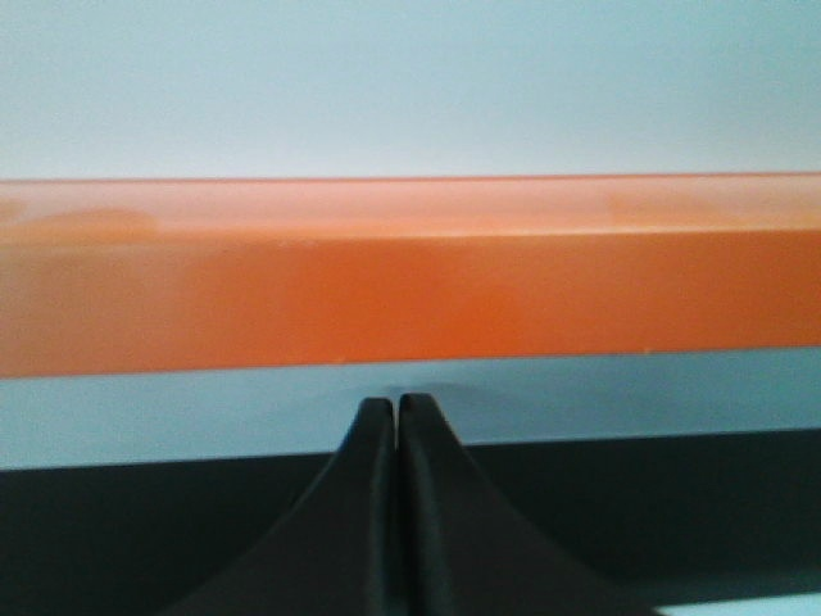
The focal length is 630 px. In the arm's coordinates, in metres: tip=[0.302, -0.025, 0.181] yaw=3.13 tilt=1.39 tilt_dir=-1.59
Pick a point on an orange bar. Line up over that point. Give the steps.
Orange bar: at (130, 276)
Going straight down, the gripper lands at: (397, 437)
Offset right in the picture ≈ -0.042 m
Offset up in the picture ≈ -0.004 m
Picture right, in the arm's axes = (cos(yaw), sin(yaw)) = (cos(3.13), sin(3.13)) = (-1.000, 0.012)
Picture up, in the arm's axes = (-sin(yaw), cos(yaw)) = (-0.012, -1.000)
Move = offset right × picture right + offset up × picture up = -0.042 × (-1.000, 0.012) + (-0.004) × (-0.012, -1.000) = (0.042, 0.003) m
New position = tip + move = (0.302, -0.025) + (0.042, 0.003) = (0.344, -0.022) m
Length of the move = √(0.042² + 0.003²) = 0.042 m
Lined up already (within 0.02 m)? 0.042 ≥ 0.02, so no
